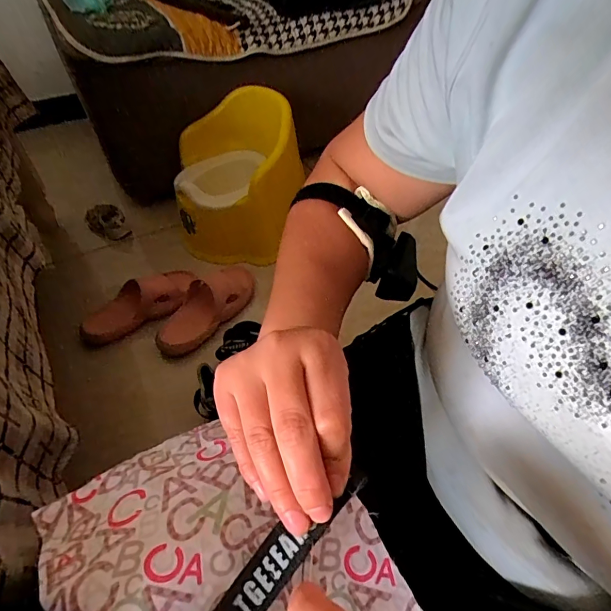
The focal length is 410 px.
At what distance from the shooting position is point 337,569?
23.5 cm

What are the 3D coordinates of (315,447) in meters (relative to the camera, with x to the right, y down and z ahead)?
(0.004, 0.063, 0.181)

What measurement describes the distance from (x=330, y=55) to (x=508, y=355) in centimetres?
102.8

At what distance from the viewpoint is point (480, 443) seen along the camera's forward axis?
9.90 inches

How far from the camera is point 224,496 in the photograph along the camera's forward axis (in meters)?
0.239

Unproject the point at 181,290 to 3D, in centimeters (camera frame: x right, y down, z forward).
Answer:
(-26.1, -3.2, 87.1)

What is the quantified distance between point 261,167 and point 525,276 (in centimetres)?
82.0

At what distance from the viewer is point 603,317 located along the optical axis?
174 mm

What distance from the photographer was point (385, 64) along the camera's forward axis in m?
1.211

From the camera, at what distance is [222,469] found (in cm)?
25.3

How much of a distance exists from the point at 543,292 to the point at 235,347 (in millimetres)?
634

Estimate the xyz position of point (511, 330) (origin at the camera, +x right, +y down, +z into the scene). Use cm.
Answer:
(10.3, 1.2, 20.6)

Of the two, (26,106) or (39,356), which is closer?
(39,356)

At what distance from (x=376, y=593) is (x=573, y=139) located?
253 mm

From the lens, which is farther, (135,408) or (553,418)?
(135,408)

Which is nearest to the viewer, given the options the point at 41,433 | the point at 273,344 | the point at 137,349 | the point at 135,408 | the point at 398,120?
the point at 273,344

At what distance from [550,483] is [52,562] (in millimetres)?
267

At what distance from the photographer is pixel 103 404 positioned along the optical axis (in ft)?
2.421

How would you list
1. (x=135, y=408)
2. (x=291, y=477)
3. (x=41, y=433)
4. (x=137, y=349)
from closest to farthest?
(x=291, y=477)
(x=41, y=433)
(x=135, y=408)
(x=137, y=349)

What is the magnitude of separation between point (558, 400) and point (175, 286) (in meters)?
0.794

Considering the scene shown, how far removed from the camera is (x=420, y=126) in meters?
0.274

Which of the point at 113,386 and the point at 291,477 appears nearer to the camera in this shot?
the point at 291,477

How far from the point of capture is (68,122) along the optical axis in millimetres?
1297
